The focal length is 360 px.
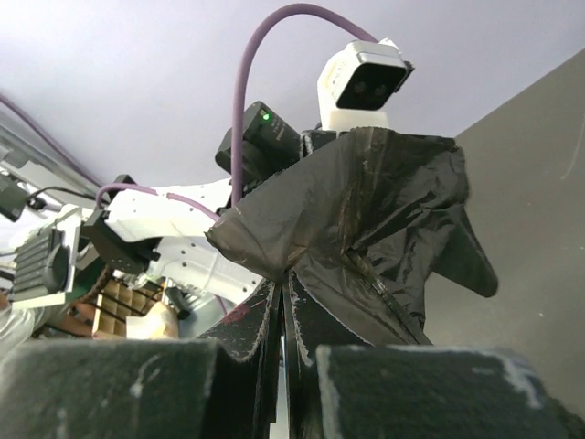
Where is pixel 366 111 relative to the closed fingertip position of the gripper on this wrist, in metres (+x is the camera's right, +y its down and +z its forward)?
(0.061, -0.106, 0.126)

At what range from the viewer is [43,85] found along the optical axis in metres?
0.642

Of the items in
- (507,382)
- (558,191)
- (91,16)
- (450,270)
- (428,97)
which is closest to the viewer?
(507,382)

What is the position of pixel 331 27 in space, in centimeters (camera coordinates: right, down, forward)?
(7.0, -34.8, 63.7)

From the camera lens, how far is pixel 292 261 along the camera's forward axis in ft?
0.436

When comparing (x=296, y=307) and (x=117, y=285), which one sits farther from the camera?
(x=117, y=285)

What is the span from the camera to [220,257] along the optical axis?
22.11 inches

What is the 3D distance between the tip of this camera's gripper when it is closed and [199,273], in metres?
0.424

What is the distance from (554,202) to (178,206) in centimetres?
53.5

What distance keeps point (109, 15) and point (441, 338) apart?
0.732 metres

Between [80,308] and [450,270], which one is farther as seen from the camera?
[80,308]

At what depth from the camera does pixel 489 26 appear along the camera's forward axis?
661 mm

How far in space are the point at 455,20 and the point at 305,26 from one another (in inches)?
10.92

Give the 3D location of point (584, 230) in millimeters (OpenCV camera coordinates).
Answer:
(395, 11, 478)

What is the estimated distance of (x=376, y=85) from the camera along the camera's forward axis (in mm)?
253

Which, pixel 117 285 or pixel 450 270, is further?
pixel 117 285

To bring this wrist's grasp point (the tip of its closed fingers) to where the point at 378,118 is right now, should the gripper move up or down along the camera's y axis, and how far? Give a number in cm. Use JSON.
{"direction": "up", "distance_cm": 10.2}

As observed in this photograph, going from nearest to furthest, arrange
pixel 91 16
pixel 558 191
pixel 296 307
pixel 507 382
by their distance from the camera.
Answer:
1. pixel 507 382
2. pixel 296 307
3. pixel 558 191
4. pixel 91 16

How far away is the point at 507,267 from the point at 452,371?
0.572 m

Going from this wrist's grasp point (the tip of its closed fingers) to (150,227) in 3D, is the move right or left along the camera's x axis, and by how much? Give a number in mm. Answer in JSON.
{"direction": "left", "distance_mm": 174}

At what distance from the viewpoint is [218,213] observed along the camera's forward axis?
404mm

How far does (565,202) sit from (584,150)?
100 millimetres

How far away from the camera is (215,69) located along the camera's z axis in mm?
655

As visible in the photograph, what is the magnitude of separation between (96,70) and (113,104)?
64 millimetres

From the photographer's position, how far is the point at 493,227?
567mm

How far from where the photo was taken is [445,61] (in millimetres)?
693

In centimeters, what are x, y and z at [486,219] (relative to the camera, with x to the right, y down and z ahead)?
(31.8, -0.4, 58.2)
